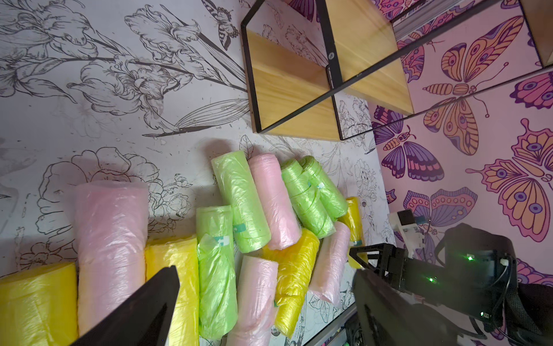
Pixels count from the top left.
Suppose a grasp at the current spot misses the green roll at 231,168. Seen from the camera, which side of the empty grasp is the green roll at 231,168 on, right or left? left
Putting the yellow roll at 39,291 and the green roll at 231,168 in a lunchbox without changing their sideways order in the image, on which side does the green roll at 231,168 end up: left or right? right
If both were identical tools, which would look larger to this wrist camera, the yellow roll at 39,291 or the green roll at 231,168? the yellow roll
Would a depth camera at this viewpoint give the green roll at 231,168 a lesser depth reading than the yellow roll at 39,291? no
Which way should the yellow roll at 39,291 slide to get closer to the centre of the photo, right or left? right
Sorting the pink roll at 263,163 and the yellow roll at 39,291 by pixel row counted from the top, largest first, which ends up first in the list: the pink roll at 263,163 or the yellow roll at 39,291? the yellow roll
